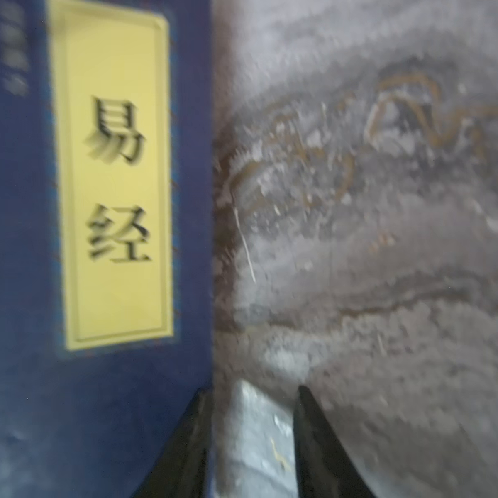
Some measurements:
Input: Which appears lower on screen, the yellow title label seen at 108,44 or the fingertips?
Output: The fingertips.
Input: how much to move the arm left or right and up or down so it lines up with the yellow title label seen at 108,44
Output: Left 4.1 cm, up 10.0 cm.
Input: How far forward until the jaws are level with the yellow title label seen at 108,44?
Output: 2.9 cm.
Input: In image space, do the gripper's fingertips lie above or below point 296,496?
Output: Above.
